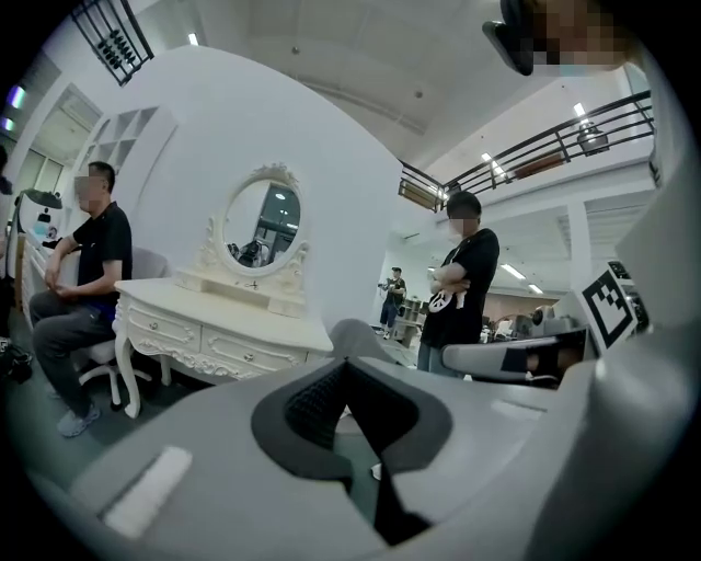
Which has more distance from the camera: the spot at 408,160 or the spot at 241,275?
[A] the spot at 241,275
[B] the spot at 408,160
B
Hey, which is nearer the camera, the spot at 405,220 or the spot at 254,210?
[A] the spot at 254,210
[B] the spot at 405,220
A
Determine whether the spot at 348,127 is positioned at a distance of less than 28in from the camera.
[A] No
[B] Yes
A
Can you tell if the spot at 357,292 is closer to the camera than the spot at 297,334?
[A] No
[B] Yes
A
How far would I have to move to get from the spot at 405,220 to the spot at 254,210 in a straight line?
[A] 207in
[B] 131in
B
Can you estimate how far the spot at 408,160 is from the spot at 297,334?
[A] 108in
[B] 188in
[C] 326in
B
